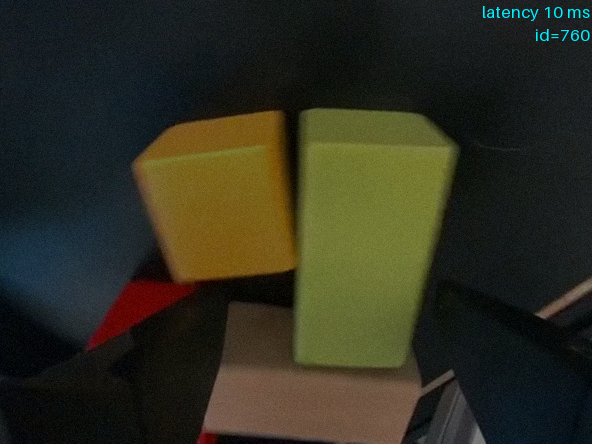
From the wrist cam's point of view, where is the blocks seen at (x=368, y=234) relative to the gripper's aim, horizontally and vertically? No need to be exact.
Right by 4 millimetres and up by 27 millimetres
